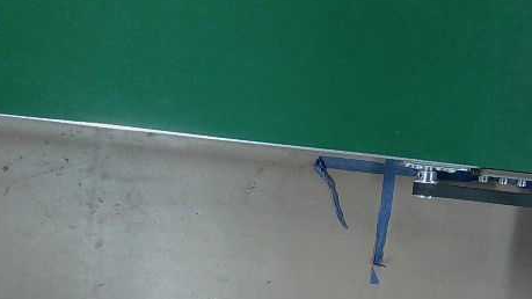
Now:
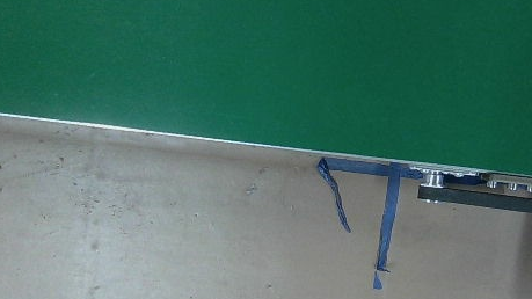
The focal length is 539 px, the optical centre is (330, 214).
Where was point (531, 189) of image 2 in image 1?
[521, 184]
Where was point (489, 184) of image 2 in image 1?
[481, 179]
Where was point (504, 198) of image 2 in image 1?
[495, 193]
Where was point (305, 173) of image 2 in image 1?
[303, 171]
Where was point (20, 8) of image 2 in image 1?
[28, 14]
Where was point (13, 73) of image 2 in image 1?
[21, 76]
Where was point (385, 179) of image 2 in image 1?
[380, 176]
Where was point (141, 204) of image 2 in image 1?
[144, 203]
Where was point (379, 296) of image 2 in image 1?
[376, 290]
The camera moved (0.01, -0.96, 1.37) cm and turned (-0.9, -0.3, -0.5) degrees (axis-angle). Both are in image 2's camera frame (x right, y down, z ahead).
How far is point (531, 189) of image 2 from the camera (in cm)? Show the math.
In image 1: (521, 184)
Lens distortion: small
Corrected for the turn = (521, 184) rotated by (0.9, 0.3, 0.5) degrees = (525, 177)
Disparity in y = 177 − 189 = -12 px
Pixels from centre = 177 − 214 = -37 px
Depth = (focal length × move down − pixels from centre × move ahead) ÷ disparity = (539 × (-0.96) − (-37) × 1.37) ÷ (-12) = (-517.44 − (-50.69)) ÷ (-12) = -466.75 ÷ (-12) = 38.9 cm
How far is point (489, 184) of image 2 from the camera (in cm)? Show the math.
In image 1: (481, 179)
Lens distortion: small
Corrected for the turn = (481, 179) rotated by (0.9, 0.3, 0.5) degrees = (485, 172)
Disparity in y = 172 − 184 = -12 px
Pixels from centre = 172 − 214 = -42 px
Depth = (focal length × move down − pixels from centre × move ahead) ÷ disparity = (539 × (-0.96) − (-42) × 1.37) ÷ (-12) = (-517.44 − (-57.54)) ÷ (-12) = -459.9 ÷ (-12) = 38.3 cm
